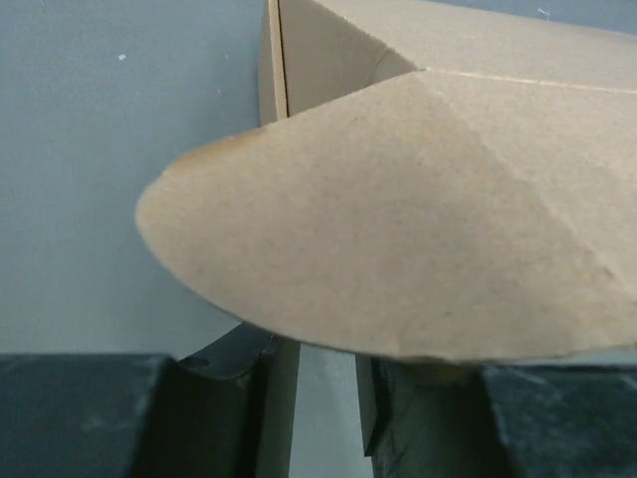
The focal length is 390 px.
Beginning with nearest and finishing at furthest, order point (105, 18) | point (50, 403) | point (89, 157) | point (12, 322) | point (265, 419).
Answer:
point (50, 403) → point (265, 419) → point (12, 322) → point (89, 157) → point (105, 18)

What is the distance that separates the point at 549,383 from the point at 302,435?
0.629ft

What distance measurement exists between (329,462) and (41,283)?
0.559 feet

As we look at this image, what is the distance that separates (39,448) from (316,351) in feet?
0.63

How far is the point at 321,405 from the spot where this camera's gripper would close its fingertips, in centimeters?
9.0

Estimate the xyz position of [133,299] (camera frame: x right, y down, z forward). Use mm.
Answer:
(-97, 31, 199)

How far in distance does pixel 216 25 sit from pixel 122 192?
0.456ft

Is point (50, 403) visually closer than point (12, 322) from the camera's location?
Yes

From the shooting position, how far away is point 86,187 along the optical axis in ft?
0.69

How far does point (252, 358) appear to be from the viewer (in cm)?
7.6

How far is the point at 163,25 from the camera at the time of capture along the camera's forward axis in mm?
256

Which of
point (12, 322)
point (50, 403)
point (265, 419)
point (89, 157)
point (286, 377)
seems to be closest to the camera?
point (50, 403)

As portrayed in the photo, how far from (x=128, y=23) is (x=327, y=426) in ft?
0.90

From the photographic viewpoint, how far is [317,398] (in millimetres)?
207

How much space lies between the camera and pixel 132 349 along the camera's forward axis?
19.1 cm

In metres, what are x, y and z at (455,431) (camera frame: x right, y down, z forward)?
(0.012, 0.018, 0.036)

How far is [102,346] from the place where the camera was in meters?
0.19

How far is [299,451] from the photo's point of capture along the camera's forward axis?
197mm

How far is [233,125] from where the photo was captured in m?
0.25

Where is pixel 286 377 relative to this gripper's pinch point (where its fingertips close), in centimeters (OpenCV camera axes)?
(-0.9, 1.2, -6.2)

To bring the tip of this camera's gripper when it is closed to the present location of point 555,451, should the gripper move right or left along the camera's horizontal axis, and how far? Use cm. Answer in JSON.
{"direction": "right", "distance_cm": 1.7}

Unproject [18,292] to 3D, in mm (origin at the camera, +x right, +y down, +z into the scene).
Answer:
(-147, 25, 186)

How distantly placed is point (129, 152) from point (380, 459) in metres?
0.21

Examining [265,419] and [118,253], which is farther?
[118,253]

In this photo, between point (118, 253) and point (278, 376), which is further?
point (118, 253)

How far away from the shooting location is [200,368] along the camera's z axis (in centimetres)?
6.9

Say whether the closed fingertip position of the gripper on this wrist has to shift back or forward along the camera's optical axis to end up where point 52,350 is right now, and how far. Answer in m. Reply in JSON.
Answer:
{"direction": "forward", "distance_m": 0.033}
